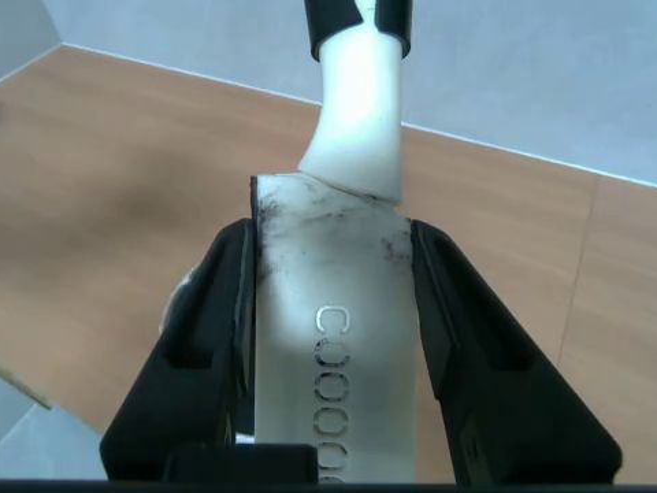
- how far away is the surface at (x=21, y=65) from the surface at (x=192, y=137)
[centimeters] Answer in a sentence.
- The straight-line distance between the surface at (x=192, y=137) and the surface at (x=21, y=65) is 44.6 cm.
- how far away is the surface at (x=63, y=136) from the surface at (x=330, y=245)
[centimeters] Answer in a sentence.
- The straight-line distance between the surface at (x=330, y=245) and the surface at (x=63, y=136) is 90.4 cm.
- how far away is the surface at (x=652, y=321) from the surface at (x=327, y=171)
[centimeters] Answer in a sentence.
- The straight-line distance between the surface at (x=327, y=171) and the surface at (x=652, y=321) is 55.1 cm.
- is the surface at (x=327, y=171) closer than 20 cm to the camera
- yes
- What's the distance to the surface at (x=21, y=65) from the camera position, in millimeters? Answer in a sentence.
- Along the camera's viewing axis, the surface at (x=21, y=65) is 892 mm out.
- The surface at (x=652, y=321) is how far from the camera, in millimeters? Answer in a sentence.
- The distance from the camera to the surface at (x=652, y=321) is 526 mm.
